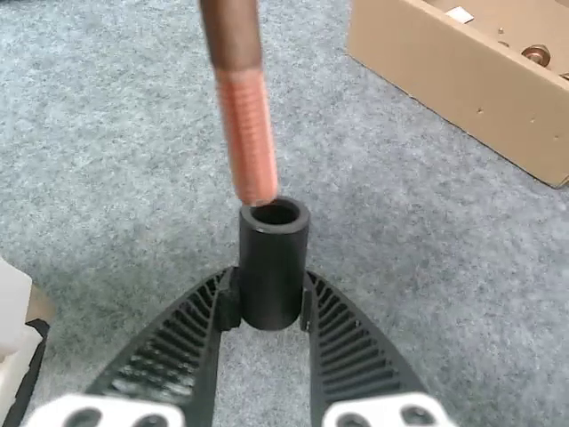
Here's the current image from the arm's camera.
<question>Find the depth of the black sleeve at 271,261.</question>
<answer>0.115 metres from the camera.</answer>
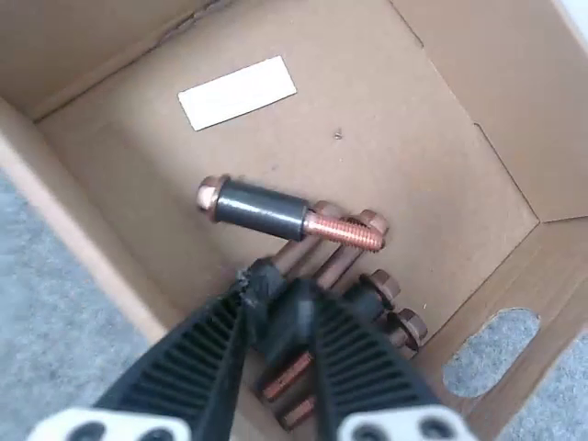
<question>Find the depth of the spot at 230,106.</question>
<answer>0.182 metres from the camera.</answer>
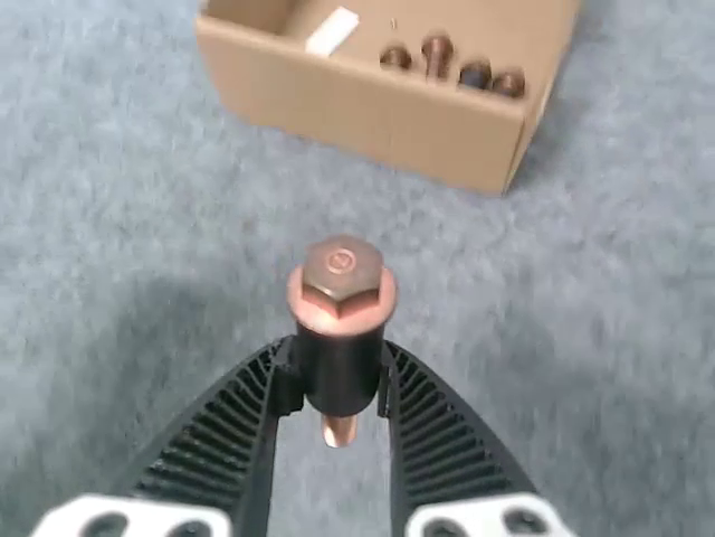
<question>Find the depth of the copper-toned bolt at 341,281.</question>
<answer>0.095 metres from the camera.</answer>
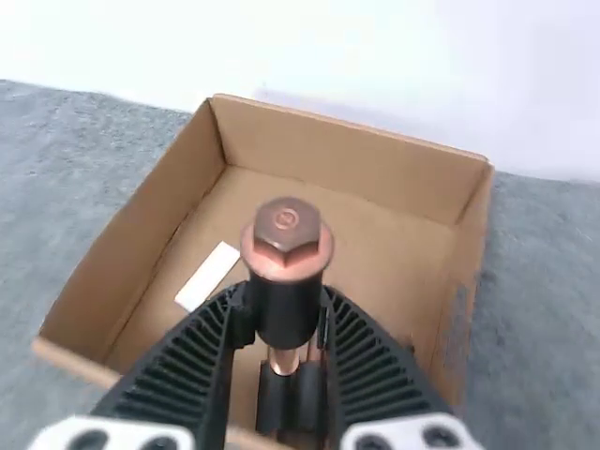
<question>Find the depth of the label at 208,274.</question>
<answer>0.282 metres from the camera.</answer>
